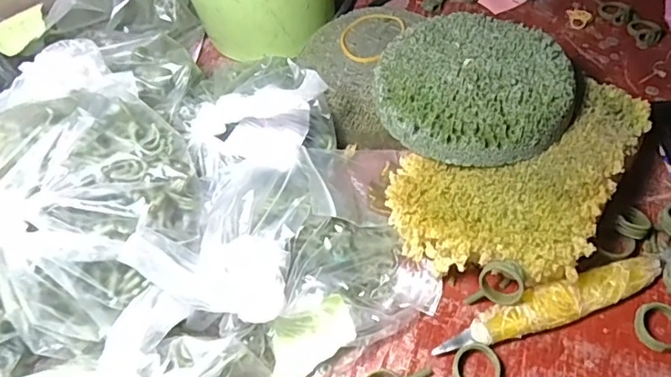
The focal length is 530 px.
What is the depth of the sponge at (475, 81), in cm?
28.4
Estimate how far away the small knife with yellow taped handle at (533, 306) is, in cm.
25.1
